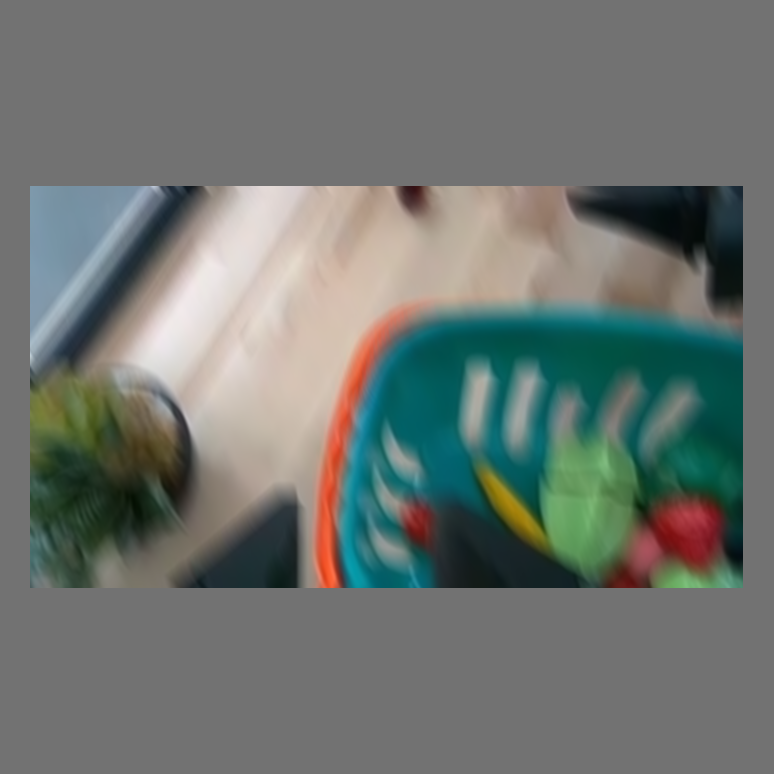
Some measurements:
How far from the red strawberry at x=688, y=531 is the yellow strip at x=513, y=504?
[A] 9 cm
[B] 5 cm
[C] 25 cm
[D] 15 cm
A
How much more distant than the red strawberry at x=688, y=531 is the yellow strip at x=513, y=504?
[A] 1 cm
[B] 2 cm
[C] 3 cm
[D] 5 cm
D
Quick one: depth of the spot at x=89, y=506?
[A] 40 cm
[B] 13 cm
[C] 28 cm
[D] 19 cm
C
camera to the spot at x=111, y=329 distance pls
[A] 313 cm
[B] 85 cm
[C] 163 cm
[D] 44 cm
D
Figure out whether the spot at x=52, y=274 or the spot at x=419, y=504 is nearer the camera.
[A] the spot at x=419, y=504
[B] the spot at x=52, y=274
A
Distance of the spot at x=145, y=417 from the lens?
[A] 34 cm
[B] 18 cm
A
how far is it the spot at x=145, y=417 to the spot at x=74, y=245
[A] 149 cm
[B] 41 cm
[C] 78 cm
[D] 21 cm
A
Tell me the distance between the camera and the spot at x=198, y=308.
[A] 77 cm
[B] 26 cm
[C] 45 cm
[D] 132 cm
C
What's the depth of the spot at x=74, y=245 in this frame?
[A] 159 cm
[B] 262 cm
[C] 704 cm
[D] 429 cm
A
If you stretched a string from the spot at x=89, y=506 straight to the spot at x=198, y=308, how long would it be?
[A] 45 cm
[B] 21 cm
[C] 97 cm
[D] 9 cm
B
